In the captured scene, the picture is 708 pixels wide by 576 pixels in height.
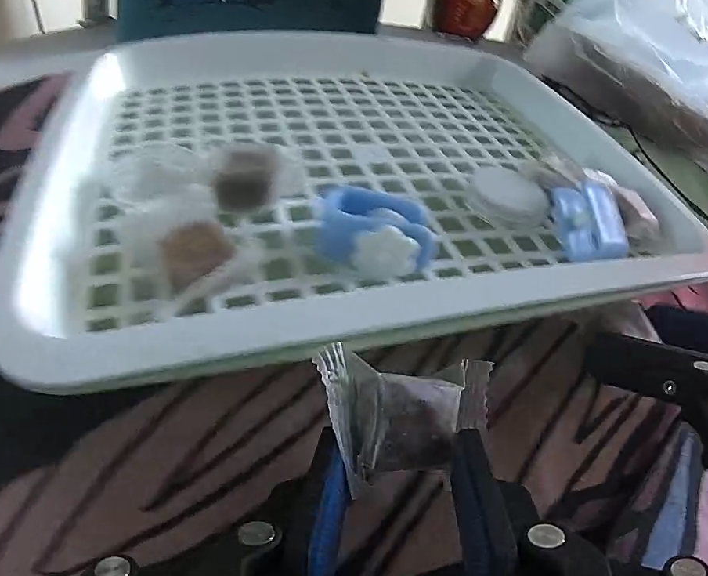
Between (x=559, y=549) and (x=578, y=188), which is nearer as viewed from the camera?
(x=559, y=549)

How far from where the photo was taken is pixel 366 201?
17.6 centimetres

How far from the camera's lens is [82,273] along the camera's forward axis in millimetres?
157

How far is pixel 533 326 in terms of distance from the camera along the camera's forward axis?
18.7 cm

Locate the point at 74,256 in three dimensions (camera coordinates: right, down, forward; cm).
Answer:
(-10.6, -1.3, 16.0)

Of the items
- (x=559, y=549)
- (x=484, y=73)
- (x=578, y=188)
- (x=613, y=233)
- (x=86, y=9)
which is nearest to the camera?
(x=559, y=549)

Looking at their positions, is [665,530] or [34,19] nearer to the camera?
[665,530]

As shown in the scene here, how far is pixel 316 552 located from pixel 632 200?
22.4cm

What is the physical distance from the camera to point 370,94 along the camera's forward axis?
298mm

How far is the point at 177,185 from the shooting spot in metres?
0.195

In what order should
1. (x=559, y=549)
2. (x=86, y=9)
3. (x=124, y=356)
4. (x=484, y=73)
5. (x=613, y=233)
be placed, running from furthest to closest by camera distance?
1. (x=86, y=9)
2. (x=484, y=73)
3. (x=613, y=233)
4. (x=124, y=356)
5. (x=559, y=549)

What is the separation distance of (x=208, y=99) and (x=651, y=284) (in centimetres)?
25.3

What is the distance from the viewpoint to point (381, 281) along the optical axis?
0.173m

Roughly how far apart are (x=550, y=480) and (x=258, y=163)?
159 millimetres

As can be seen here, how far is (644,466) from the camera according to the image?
0.145m

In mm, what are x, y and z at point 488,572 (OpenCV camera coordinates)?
(22, 47, 68)

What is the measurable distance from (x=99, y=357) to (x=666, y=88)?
0.487 meters

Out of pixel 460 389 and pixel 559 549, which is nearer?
pixel 559 549

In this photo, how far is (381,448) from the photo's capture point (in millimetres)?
111

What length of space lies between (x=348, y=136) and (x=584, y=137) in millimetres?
155

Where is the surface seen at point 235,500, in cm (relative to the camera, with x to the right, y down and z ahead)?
(-3.4, 5.8, 12.2)

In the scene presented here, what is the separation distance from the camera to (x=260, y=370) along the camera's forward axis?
0.505 ft

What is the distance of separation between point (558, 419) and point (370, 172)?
5.55 inches
